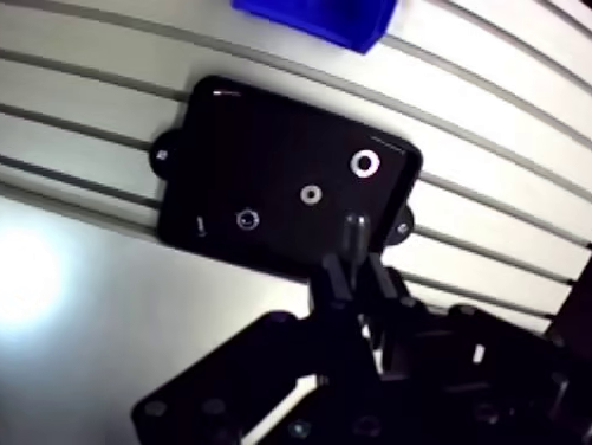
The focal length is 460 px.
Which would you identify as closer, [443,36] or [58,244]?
[443,36]

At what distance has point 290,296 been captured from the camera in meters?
0.430

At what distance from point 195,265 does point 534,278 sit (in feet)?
1.209

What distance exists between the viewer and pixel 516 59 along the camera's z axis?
14.15 inches

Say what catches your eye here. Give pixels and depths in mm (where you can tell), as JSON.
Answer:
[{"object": "black tray", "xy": [233, 142], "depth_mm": 367}, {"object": "blue bin", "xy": [317, 18]}, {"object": "ring washer", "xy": [366, 161]}]

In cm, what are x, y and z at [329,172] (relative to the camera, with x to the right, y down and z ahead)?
(2.8, -4.3, 38.6)

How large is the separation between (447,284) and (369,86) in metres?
0.223

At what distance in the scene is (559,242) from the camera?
1.458 feet

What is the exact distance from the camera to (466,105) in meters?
0.375

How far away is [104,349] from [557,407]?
44.9cm

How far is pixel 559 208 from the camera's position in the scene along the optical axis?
42.7 centimetres

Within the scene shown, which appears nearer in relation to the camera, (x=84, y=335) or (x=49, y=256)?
(x=49, y=256)

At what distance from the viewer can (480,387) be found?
0.291ft

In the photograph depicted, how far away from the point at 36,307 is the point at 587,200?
60.8cm

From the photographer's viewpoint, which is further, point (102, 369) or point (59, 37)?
point (102, 369)

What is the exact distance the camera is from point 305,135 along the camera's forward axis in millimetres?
371

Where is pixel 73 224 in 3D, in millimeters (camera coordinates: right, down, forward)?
(-202, 1, 378)

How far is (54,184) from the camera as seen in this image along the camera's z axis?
0.375m
